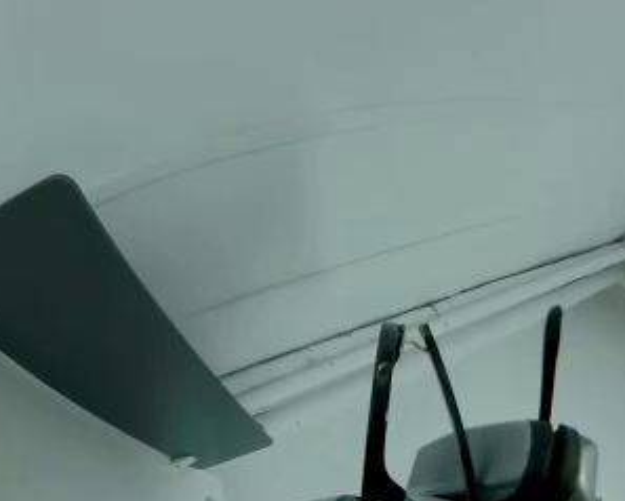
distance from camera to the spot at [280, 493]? That's 77.3cm.
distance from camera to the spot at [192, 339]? That's 64.8cm.
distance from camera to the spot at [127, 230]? That's 46.3cm.
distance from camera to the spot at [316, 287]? That's 68.2cm.
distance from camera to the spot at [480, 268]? That's 85.1cm.
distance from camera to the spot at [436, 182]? That's 59.9cm.
